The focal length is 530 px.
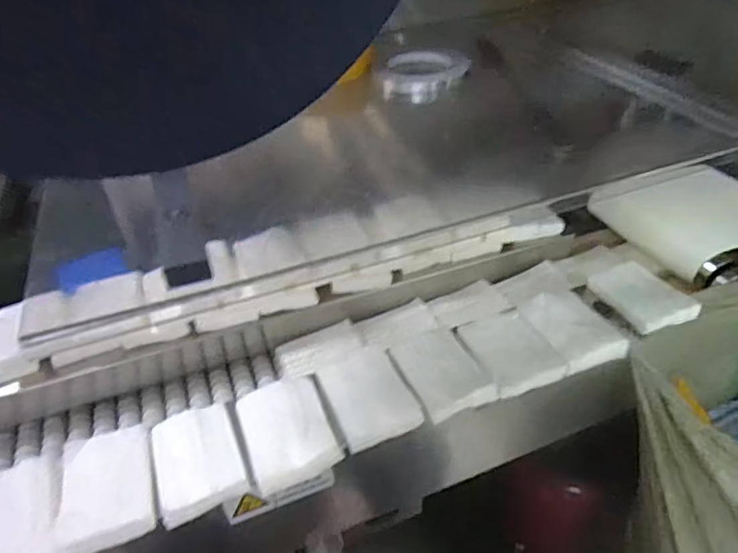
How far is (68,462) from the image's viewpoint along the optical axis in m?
0.47

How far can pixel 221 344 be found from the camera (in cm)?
70.6

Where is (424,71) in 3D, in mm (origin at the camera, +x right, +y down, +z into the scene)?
(63, -232, 598)

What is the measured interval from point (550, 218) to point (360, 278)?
28.2 centimetres

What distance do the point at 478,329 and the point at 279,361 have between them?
0.25 meters

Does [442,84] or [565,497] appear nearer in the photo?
[442,84]

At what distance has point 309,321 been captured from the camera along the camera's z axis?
2.412ft

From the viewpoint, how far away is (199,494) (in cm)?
44.0

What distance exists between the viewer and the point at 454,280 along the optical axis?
2.356 ft

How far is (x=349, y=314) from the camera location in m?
0.68

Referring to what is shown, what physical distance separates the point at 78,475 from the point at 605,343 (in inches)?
20.53

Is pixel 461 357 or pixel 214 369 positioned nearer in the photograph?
pixel 461 357

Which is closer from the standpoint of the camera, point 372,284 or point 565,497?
point 372,284

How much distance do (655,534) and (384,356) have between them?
18.43 inches

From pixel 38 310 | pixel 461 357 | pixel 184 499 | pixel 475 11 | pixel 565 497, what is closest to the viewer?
pixel 184 499

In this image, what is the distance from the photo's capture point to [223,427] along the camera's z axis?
1.623ft

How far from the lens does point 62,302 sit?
637 mm

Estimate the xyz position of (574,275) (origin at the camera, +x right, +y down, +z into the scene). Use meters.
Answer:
(0.281, -0.001, 0.721)

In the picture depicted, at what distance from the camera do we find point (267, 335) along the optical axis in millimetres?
720

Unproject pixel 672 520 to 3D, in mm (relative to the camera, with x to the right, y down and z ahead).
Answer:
(377, 304, 656)

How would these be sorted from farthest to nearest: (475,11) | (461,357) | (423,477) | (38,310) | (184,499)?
(423,477) > (475,11) > (38,310) > (461,357) > (184,499)

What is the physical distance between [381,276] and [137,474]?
355 millimetres

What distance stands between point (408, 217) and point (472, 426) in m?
0.47
